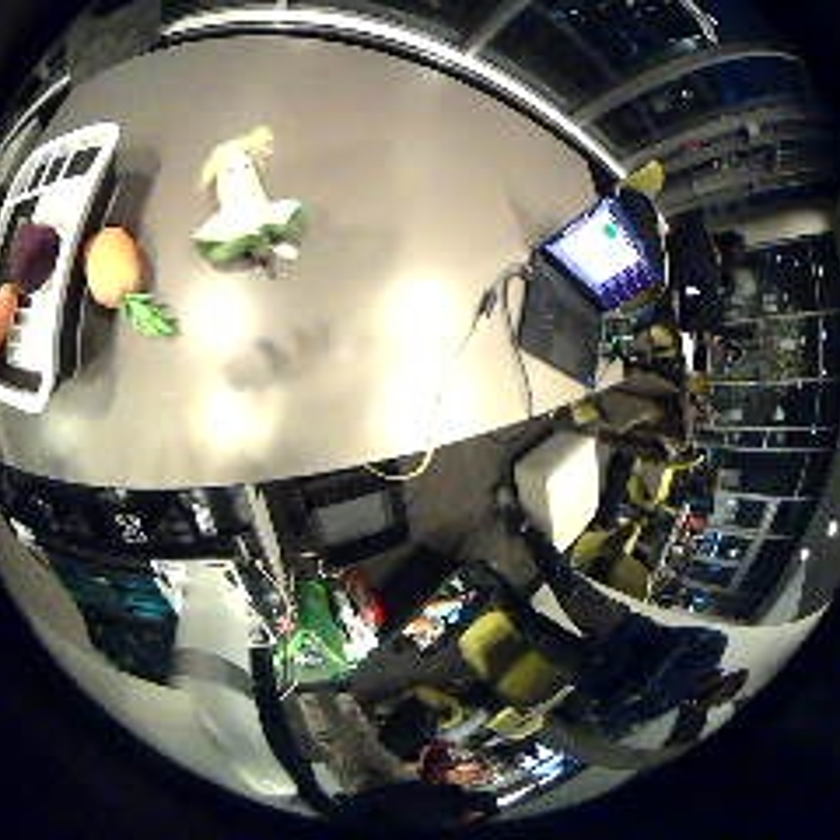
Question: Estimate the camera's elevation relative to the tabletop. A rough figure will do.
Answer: approximately 15 inches

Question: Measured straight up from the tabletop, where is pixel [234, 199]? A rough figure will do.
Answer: approximately 2 inches

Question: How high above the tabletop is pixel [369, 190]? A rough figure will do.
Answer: approximately 0 inches

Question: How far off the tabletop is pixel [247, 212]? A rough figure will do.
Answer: approximately 2 inches

